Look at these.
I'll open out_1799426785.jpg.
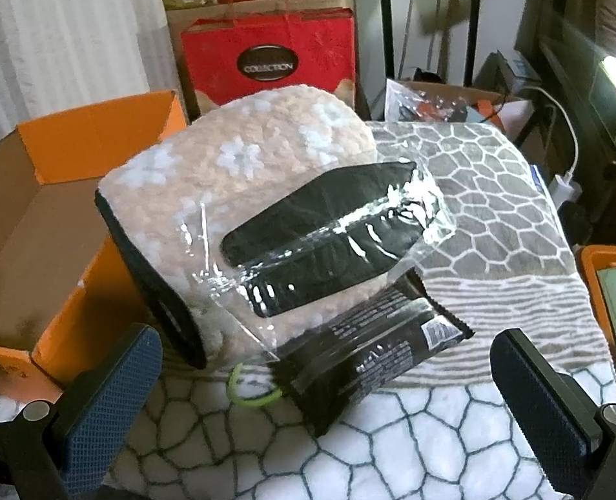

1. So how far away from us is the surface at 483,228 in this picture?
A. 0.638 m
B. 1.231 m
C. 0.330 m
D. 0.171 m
C. 0.330 m
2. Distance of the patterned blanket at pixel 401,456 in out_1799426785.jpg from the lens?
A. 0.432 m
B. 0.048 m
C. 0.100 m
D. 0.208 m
D. 0.208 m
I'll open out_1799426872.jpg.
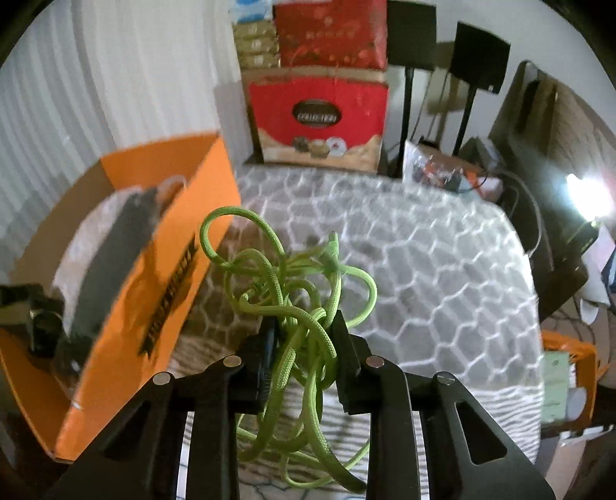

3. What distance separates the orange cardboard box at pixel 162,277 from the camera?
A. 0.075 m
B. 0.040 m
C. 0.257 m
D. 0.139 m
D. 0.139 m
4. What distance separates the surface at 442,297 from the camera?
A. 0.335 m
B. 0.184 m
B. 0.184 m
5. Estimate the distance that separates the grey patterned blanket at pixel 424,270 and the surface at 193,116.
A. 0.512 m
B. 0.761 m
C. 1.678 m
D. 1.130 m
A. 0.512 m
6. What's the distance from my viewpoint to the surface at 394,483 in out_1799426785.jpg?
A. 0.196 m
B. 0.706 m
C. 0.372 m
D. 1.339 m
A. 0.196 m
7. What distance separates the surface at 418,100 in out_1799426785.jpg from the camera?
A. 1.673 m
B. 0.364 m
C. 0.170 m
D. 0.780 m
D. 0.780 m
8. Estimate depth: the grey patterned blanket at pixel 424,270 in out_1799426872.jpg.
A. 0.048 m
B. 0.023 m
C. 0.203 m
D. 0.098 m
C. 0.203 m
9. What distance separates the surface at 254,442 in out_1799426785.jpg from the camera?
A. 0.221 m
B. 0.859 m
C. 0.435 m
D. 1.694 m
A. 0.221 m
